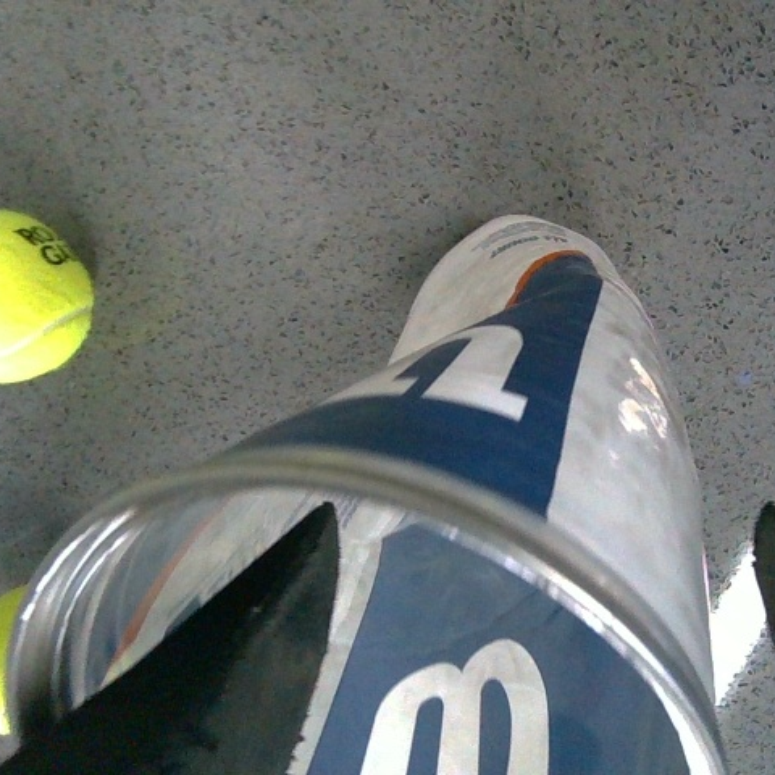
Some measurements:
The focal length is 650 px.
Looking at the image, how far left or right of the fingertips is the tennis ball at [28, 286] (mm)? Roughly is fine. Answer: left: 177 millimetres
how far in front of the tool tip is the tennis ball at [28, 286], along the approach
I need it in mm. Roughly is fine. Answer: roughly 148 millimetres
